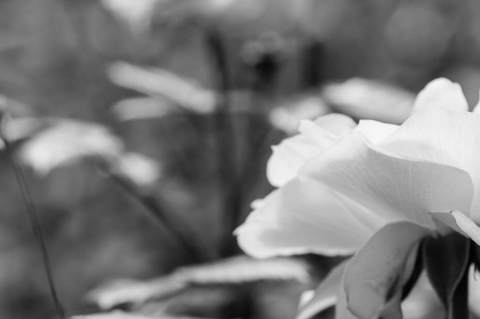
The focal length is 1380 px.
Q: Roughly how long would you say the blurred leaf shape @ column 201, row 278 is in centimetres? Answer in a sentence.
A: I'd guess 5.6 cm.
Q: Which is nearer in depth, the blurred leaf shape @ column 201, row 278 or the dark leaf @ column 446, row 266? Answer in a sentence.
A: Pretty sure it's the dark leaf.
